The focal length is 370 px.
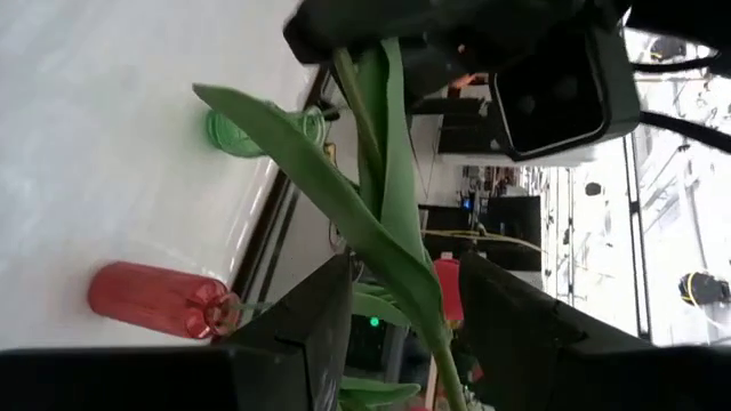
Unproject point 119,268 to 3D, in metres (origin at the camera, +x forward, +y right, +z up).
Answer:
(0.340, -0.234, -0.057)

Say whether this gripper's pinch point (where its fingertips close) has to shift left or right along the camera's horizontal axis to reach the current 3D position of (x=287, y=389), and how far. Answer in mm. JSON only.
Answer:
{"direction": "left", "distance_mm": 23}

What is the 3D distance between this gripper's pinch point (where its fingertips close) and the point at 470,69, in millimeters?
89

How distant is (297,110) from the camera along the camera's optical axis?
2.097 feet

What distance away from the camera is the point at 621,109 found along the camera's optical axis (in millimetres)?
153

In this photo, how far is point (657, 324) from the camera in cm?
351.5

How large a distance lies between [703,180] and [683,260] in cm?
79.1

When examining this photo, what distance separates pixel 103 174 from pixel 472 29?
1.143ft

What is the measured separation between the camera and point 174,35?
1.282ft

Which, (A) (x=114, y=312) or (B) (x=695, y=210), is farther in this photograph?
(B) (x=695, y=210)

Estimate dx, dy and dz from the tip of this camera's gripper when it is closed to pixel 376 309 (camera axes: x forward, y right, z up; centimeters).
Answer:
(12.0, -0.7, -4.5)

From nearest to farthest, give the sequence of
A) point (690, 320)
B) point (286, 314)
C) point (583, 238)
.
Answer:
point (286, 314), point (690, 320), point (583, 238)

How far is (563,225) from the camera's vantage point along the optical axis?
15.666 feet

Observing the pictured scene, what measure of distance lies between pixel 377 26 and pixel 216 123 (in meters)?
0.372

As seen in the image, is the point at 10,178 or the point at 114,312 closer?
the point at 10,178

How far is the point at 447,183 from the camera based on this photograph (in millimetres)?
5706

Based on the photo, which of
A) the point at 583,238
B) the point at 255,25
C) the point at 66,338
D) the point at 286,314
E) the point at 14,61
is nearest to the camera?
the point at 286,314

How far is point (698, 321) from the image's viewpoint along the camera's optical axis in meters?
3.216

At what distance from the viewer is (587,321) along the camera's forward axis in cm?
6.5

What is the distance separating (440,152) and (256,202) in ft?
17.790

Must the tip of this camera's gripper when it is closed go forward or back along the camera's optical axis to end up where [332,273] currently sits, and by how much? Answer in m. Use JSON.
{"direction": "back", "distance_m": 0.021}

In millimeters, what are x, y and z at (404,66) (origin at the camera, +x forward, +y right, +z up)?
(138, 13, 53)

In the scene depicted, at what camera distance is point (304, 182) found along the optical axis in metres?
0.109

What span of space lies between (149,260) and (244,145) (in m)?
0.163

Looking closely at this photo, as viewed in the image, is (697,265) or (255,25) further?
(697,265)

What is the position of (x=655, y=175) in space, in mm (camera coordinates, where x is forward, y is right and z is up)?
(3954, 3084, 352)

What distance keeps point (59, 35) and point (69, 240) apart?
0.546ft
